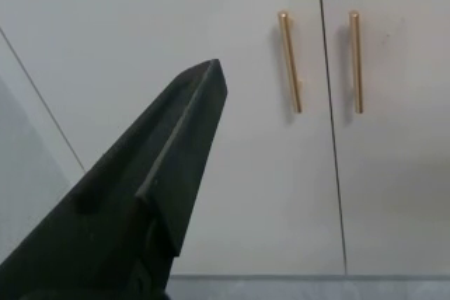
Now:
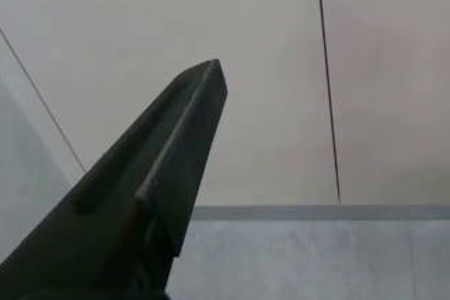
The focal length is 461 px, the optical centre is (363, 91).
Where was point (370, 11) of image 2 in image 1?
[373, 143]
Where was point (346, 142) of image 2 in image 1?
[352, 229]
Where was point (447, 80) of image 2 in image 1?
[436, 188]
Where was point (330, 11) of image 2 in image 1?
[340, 143]
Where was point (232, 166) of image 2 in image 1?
[255, 245]
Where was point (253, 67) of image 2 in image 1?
[276, 179]
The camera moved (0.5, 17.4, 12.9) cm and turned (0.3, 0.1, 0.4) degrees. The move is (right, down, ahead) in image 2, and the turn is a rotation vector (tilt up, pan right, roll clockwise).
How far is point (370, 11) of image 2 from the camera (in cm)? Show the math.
Match in image 1: (373, 143)
Lens distortion: small
With the camera's turn undone = (373, 143) rotated by (-0.3, -0.1, -0.4) degrees = (373, 145)
Shift in y = 145 - 11 = 134 px
Pixels from centre = 145 - 91 = 54 px
Depth = (focal length * move down - pixels from centre * move ahead) / shift = (461 * 17.4 - 54 * 12.9) / 134 = (8021.4 - 696.6) / 134 = 7324.8 / 134 = 54.7 cm
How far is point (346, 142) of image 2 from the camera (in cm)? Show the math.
Match in image 1: (352, 229)
Lens distortion: small
With the camera's turn undone = (352, 229) rotated by (-0.3, -0.1, -0.4) degrees = (352, 232)
Shift in y = 232 - 142 = 90 px
Pixels from centre = 232 - 91 = 141 px
Depth = (focal length * move down - pixels from centre * move ahead) / shift = (461 * 17.4 - 141 * 12.9) / 90 = (8021.4 - 1818.9) / 90 = 6202.5 / 90 = 68.9 cm
